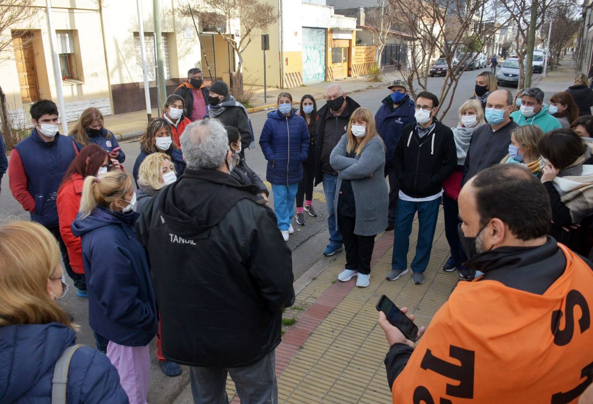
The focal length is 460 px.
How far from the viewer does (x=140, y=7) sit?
14.0m

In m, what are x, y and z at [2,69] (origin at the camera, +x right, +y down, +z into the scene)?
(-7.66, -3.46, 12.08)

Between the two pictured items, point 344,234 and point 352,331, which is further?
point 344,234

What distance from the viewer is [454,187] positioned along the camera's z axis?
15.6ft

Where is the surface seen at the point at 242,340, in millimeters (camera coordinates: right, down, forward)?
(-274, 704, 2348)

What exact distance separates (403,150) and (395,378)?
3.20 m

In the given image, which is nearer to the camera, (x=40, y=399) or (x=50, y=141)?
(x=40, y=399)

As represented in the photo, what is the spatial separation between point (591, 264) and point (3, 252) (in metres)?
2.17

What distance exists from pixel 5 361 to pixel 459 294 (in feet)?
4.65

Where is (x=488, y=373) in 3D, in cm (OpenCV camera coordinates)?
(60, 53, 143)

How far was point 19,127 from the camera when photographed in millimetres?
11047

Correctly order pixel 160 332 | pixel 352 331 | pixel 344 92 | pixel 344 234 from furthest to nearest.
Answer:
pixel 344 92, pixel 344 234, pixel 352 331, pixel 160 332

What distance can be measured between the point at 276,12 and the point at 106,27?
11.3 meters

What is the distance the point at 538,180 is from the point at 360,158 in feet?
8.97

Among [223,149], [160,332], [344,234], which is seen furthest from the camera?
[344,234]

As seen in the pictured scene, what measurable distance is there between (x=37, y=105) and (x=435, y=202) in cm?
414

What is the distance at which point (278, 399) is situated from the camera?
3230 mm

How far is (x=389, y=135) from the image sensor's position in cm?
604

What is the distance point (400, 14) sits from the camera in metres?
6.93

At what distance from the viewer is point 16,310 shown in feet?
4.78

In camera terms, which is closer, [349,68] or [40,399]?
[40,399]

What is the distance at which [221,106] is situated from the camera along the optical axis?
6.22 m

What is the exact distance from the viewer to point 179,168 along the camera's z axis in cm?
482
